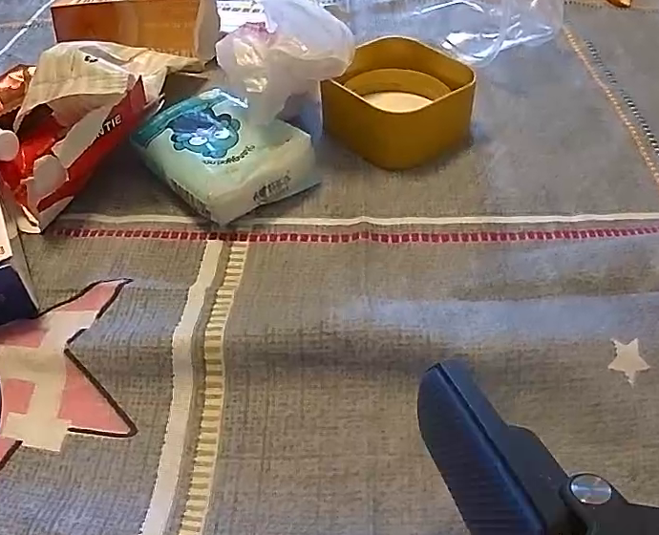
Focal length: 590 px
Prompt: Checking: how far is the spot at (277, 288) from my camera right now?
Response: Approximately 0.212 m.

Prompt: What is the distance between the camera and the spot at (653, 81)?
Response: Approximately 0.316 m.

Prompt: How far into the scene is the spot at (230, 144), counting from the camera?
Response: Approximately 0.245 m.

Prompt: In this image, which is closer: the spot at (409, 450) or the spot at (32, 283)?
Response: The spot at (409, 450).

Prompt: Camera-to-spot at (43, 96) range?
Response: Approximately 0.218 m.

